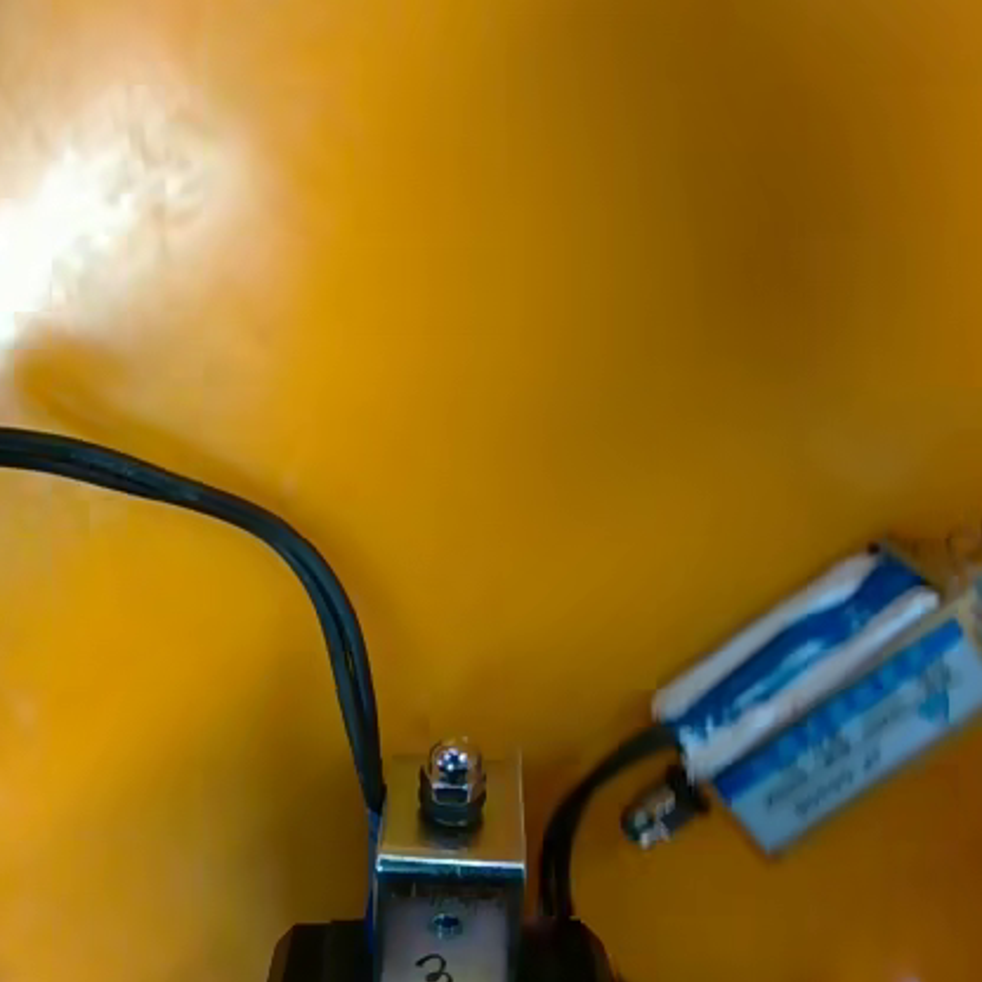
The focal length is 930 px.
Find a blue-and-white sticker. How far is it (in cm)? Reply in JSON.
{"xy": [832, 756], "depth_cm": 8.4}
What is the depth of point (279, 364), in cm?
8.3
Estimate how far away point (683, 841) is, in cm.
10.4
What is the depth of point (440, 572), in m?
0.091
